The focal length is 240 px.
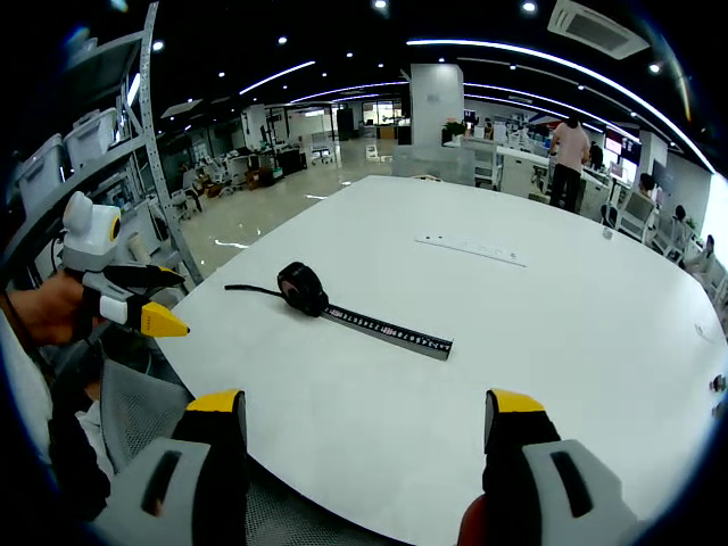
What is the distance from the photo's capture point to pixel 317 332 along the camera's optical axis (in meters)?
0.392

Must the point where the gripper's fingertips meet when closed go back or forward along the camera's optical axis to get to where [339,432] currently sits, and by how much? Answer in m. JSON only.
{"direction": "forward", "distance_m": 0.131}

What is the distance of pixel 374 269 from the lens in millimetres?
523

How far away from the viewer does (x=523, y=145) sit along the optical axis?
392.3 cm

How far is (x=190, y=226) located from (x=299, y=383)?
411.6 centimetres

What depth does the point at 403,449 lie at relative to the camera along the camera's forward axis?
0.767 ft

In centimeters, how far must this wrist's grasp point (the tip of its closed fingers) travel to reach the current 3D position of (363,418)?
18.6

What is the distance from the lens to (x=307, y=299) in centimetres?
40.0

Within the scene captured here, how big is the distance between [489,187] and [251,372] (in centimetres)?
315.4

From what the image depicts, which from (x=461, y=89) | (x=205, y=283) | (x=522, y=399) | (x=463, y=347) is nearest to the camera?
(x=522, y=399)

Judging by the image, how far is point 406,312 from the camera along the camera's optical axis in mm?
417

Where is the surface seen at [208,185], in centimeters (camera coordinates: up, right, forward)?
(204.1, -346.9, 407.4)

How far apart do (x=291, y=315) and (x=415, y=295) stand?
9.28 inches

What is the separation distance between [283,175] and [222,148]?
2.340m

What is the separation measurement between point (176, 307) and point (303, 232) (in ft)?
1.401

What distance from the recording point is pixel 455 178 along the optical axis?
1107 millimetres

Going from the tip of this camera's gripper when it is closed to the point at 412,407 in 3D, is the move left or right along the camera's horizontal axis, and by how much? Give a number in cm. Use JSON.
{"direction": "right", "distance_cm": 5.2}

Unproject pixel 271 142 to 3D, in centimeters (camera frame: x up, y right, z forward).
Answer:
(316.9, -225.1, 456.2)

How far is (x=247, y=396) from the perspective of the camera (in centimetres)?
29.5

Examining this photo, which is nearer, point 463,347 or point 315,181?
point 463,347

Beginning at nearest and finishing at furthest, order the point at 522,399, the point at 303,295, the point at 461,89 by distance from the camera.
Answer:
the point at 522,399 → the point at 303,295 → the point at 461,89

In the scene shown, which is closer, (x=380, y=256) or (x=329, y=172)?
(x=380, y=256)

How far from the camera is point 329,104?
4.852m

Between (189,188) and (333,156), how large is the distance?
3.342 m

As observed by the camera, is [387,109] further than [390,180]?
Yes

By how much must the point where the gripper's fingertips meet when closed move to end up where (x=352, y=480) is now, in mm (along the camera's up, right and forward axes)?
(-169, -23, 80)

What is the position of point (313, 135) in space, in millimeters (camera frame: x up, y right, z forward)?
(3557, -1370, 5054)
